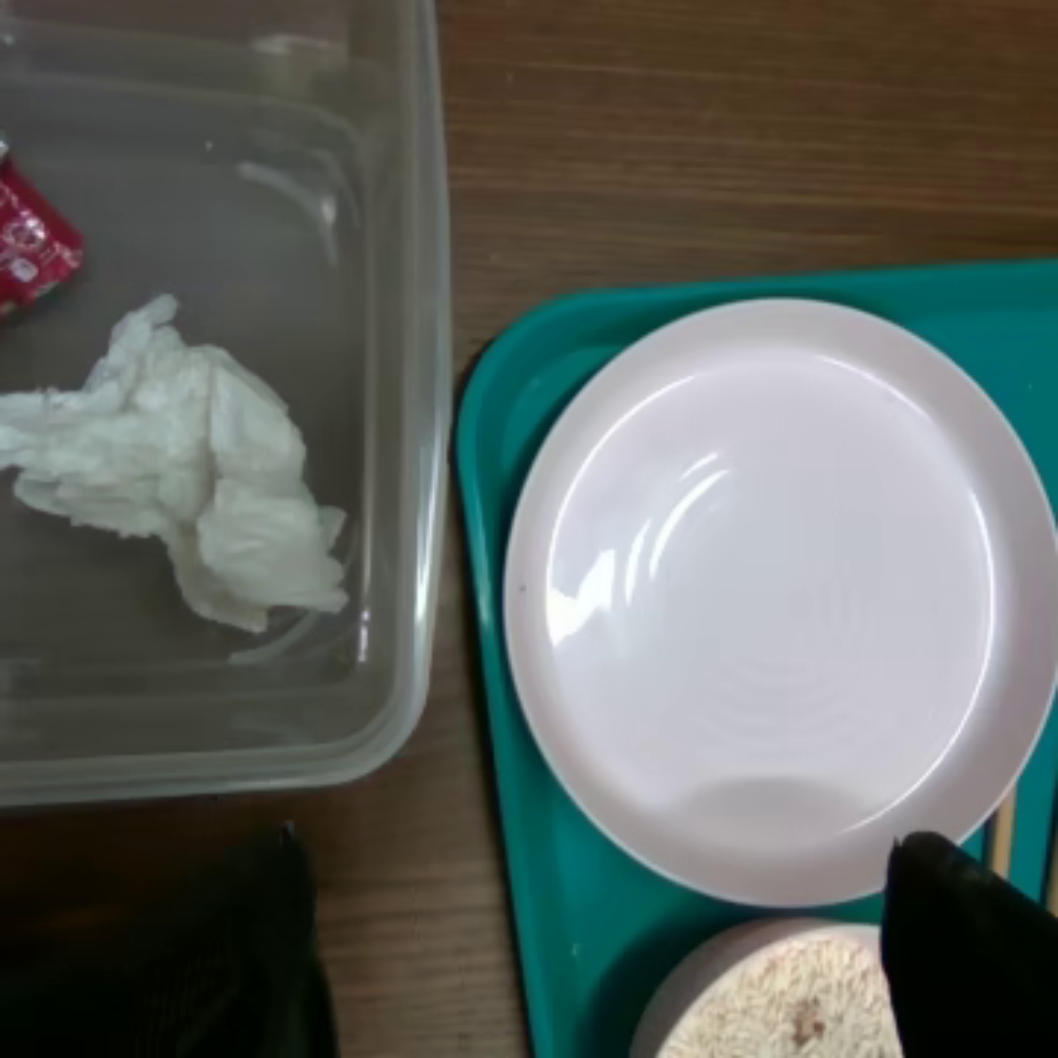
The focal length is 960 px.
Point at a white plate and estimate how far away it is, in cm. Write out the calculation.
Location: (786, 583)
Edge pixels: (784, 301), (784, 903)
Size in pixels = 903 - 301 = 602 px
Real size: about 18.5 cm
Depth = focal length * real size / size in pixels = 960 * 18.5 / 602 = 29.5 cm
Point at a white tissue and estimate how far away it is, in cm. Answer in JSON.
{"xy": [160, 454], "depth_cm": 23.5}
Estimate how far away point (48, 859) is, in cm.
26.0
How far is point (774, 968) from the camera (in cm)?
29.3
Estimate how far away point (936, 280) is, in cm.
32.5
